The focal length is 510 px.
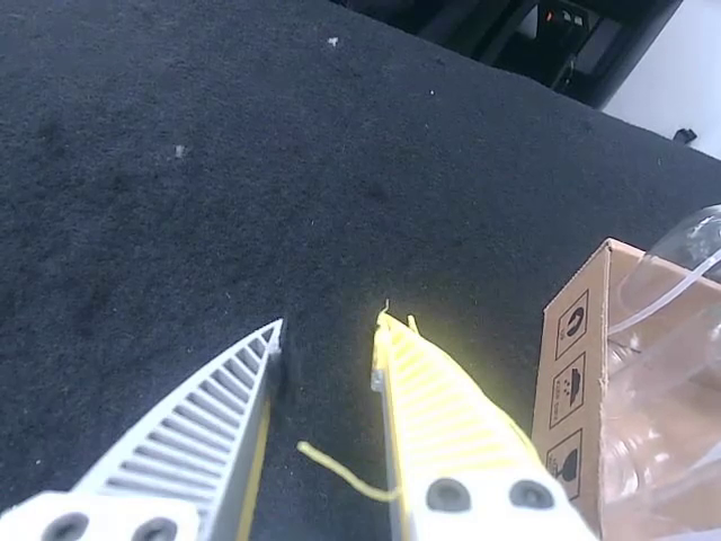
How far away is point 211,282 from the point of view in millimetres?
217

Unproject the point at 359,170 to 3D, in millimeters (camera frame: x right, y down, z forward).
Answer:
(7, -52, 285)

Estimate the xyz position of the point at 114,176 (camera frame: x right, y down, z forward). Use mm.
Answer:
(-110, -41, 242)

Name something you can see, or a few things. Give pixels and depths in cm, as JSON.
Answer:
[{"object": "black counter", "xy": [170, 169], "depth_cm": 25.3}]

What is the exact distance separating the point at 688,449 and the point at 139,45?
1.168ft

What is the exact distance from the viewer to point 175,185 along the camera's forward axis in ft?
0.811

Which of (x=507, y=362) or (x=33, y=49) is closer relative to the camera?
(x=507, y=362)

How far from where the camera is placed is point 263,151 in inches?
10.90

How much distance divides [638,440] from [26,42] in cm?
37.2

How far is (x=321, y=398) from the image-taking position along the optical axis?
0.643 feet

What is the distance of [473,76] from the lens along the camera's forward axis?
1.246 feet

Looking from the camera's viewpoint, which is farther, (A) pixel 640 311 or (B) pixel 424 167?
(B) pixel 424 167

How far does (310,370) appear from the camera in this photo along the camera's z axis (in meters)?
0.203

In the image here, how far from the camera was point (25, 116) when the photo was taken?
0.833 ft

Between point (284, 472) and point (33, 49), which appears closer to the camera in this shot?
point (284, 472)

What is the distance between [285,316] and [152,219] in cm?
7.6

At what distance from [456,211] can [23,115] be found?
8.93 inches

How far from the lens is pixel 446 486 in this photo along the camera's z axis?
0.076 metres
